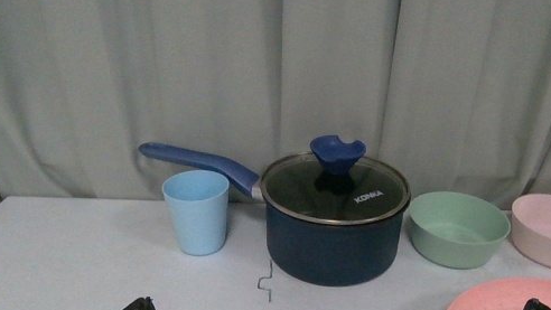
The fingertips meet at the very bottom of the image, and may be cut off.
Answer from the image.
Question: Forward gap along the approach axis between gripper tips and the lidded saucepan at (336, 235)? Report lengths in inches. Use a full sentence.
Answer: Along where the gripper points, the separation between its tips and the lidded saucepan at (336, 235) is 11.9 in.

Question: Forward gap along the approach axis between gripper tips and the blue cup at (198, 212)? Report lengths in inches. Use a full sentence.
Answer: Along where the gripper points, the separation between its tips and the blue cup at (198, 212) is 14.1 in.

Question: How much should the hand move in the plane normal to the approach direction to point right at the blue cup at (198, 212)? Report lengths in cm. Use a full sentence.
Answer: To line the gripper up with the blue cup at (198, 212) in its own frame, it should move 10.9 cm left and 18.7 cm down.

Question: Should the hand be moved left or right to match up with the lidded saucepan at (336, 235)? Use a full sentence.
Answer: Aligning the TCP with the lidded saucepan at (336, 235) requires a shift to the right.

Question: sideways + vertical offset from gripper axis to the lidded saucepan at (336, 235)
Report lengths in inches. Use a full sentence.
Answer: Aligning the claw with the lidded saucepan at (336, 235) in the tool frame takes 1.6 in right and 7.2 in down.

